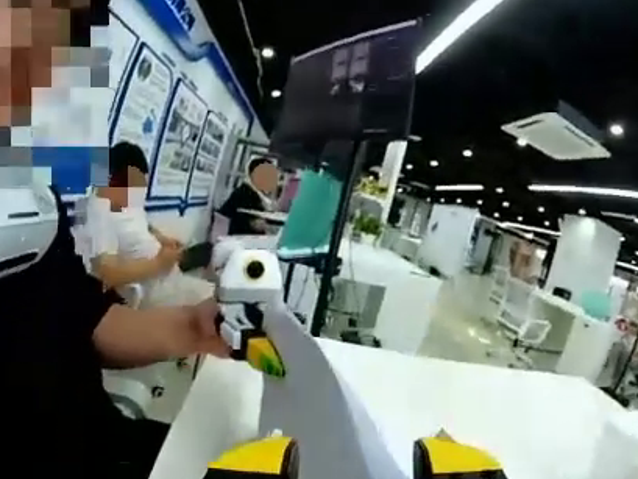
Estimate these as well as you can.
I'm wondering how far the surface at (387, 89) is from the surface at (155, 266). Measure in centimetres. The segment joining the surface at (155, 266) and the surface at (387, 89) has a length of 116.0 centimetres.
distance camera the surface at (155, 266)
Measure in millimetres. The surface at (155, 266) lies at roughly 1334 millimetres from the camera.
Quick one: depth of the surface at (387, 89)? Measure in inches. From where the picture was taken, the surface at (387, 89) is about 31.1 inches away.
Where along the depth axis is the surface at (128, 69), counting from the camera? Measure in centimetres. The camera is separated from the surface at (128, 69) by 163.3 centimetres.
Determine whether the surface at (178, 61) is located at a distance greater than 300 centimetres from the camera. no
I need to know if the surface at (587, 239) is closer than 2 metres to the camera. no
